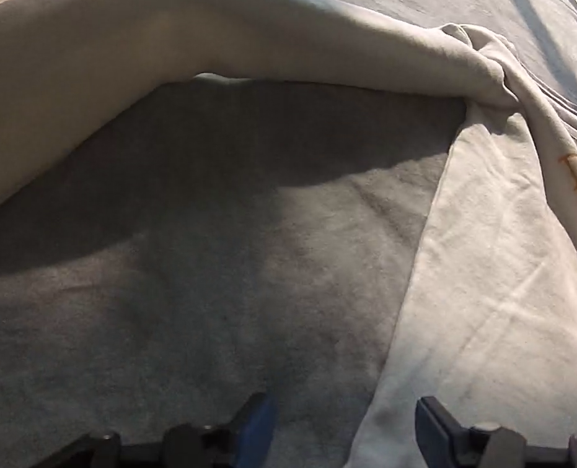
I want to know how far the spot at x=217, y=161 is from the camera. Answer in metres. 0.207 metres
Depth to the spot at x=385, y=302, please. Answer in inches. 7.7 inches
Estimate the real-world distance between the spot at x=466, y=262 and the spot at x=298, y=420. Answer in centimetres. 12.8 centimetres
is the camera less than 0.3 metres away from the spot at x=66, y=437 yes
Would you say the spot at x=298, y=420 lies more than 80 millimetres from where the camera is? yes
